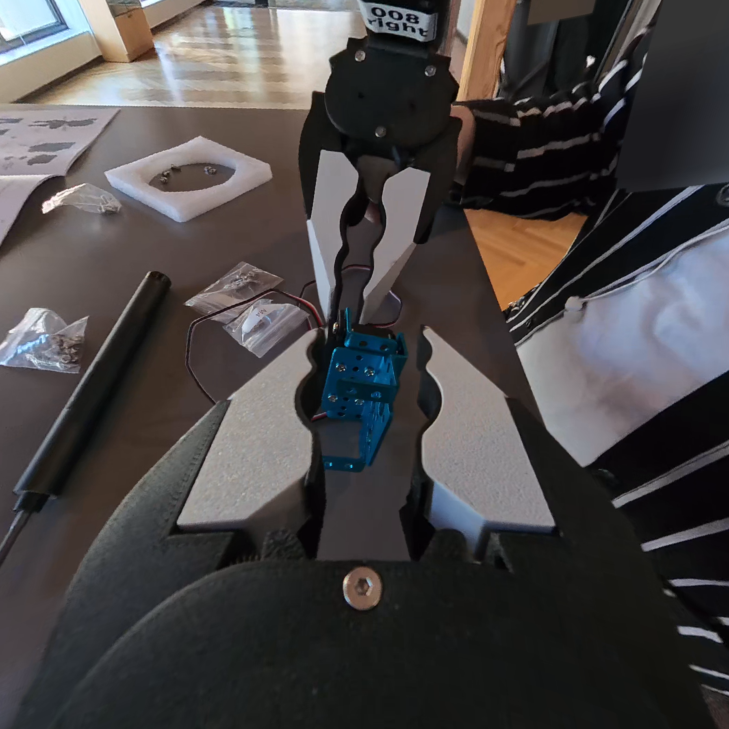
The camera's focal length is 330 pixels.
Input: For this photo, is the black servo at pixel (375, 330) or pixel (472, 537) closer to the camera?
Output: Pixel (472, 537)
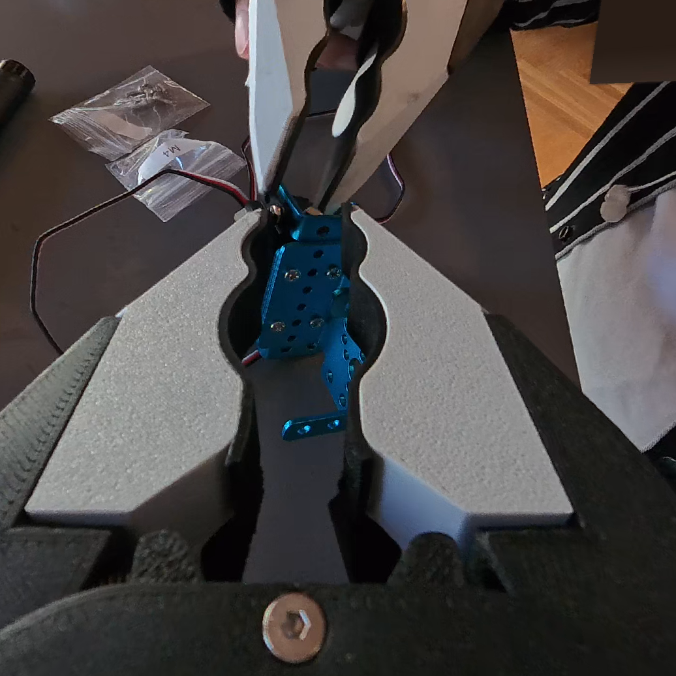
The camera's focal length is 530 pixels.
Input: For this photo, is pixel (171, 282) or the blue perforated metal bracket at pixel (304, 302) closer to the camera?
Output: Pixel (171, 282)
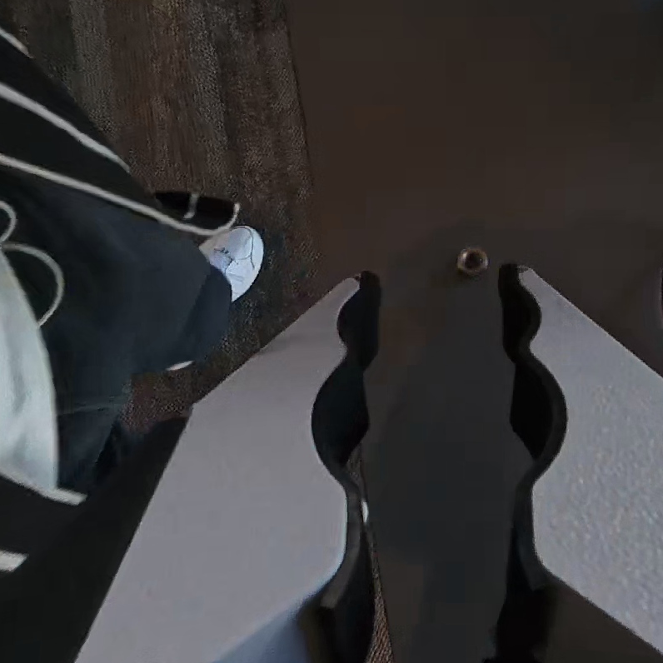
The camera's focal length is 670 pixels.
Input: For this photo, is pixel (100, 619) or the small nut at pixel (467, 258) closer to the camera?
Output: Pixel (100, 619)
